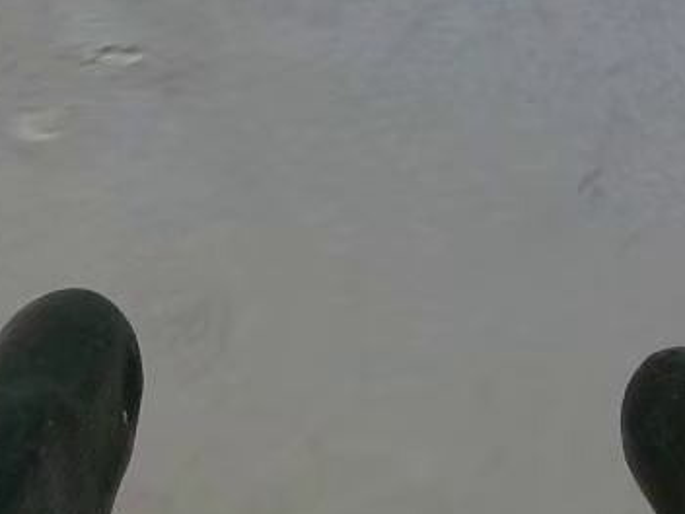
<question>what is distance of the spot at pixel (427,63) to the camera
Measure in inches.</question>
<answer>Somewhere near 10.4 inches.</answer>
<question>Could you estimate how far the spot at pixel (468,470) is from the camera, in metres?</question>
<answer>That's 0.364 metres.</answer>
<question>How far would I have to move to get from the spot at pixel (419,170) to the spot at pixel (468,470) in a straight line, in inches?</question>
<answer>Around 6.2 inches.</answer>
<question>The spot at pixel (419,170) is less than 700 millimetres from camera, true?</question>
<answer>Yes</answer>
